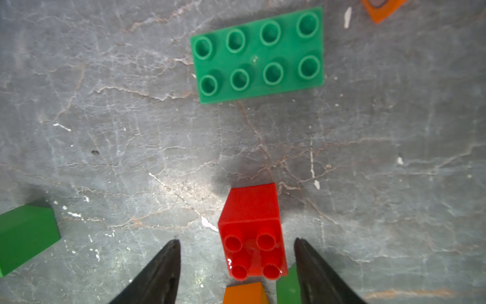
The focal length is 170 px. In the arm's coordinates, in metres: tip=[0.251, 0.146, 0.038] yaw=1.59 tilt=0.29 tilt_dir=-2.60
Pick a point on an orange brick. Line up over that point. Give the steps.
Orange brick: pixel (244, 293)
Spot straight below the gripper: (239, 248)
Offset right in the picture ≈ 0.001 m
Offset up in the picture ≈ -0.060 m
Picture right, in the arm's axes = (cos(yaw), sin(yaw)) = (cos(1.59), sin(1.59)) = (-0.019, 1.000)
Picture up, in the arm's axes = (-sin(yaw), cos(yaw)) = (-1.000, -0.019)
Move = offset right × picture right + offset up × picture up = 0.001 × (-0.019, 1.000) + (-0.060) × (-1.000, -0.019) = (0.060, 0.002) m
Goal = tip + move = (0.251, 0.146) + (0.060, 0.002) = (0.311, 0.148) m
Length of the move = √(0.060² + 0.002²) = 0.060 m
Lined up already (within 0.02 m)? 0.060 ≥ 0.02, so no
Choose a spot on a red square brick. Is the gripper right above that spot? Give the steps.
Red square brick: pixel (251, 210)
Spot straight below the gripper: (239, 248)
Offset right in the picture ≈ 0.006 m
Offset up in the picture ≈ 0.021 m
Picture right, in the arm's axes = (cos(yaw), sin(yaw)) = (cos(1.59), sin(1.59)) = (-0.019, 1.000)
Picture up, in the arm's axes = (-sin(yaw), cos(yaw)) = (-1.000, -0.019)
Move = offset right × picture right + offset up × picture up = 0.006 × (-0.019, 1.000) + 0.021 × (-1.000, -0.019) = (-0.021, 0.006) m
Goal = tip + move = (0.251, 0.146) + (-0.021, 0.006) = (0.230, 0.152) m
Length of the move = √((-0.021)² + 0.006²) = 0.022 m
Lined up (within 0.02 m)? 0.022 ≥ 0.02, so no
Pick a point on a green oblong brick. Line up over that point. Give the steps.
Green oblong brick: pixel (258, 55)
Spot straight below the gripper: (239, 248)
Offset right in the picture ≈ 0.008 m
Offset up in the picture ≈ 0.096 m
Picture right, in the arm's axes = (cos(yaw), sin(yaw)) = (cos(1.59), sin(1.59)) = (-0.019, 1.000)
Picture up, in the arm's axes = (-sin(yaw), cos(yaw)) = (-1.000, -0.019)
Move = offset right × picture right + offset up × picture up = 0.008 × (-0.019, 1.000) + 0.096 × (-1.000, -0.019) = (-0.096, 0.006) m
Goal = tip + move = (0.251, 0.146) + (-0.096, 0.006) = (0.155, 0.152) m
Length of the move = √((-0.096)² + 0.006²) = 0.096 m
Lined up already (within 0.02 m)? 0.096 ≥ 0.02, so no
